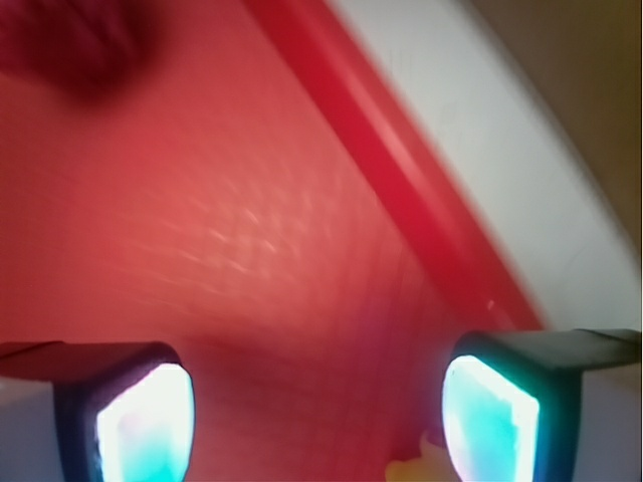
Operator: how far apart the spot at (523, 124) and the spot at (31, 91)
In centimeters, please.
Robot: The distance is about 17.7 cm.
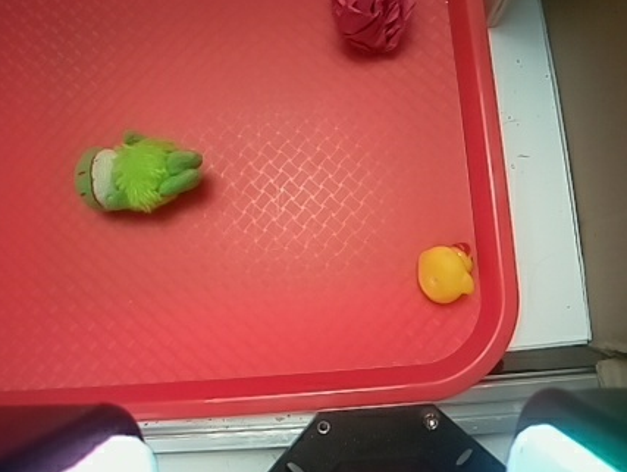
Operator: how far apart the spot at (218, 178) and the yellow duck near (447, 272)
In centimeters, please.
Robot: The distance is about 15.3 cm.
